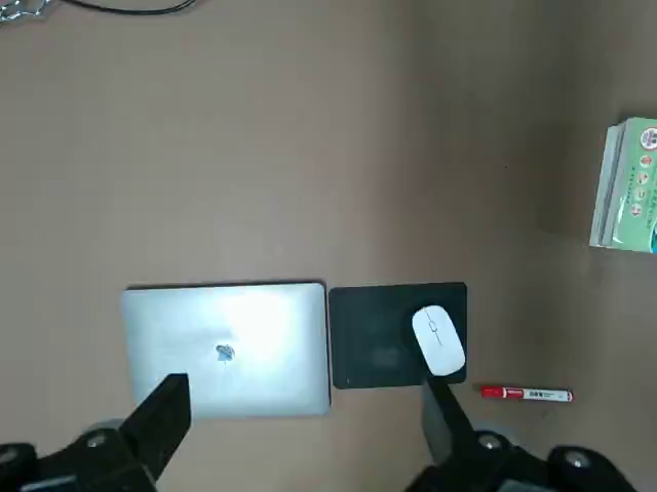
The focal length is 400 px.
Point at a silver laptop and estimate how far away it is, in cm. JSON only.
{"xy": [249, 343], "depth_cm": 60.3}
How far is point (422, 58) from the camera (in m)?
0.547
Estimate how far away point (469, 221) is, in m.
0.583
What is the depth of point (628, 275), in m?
0.596
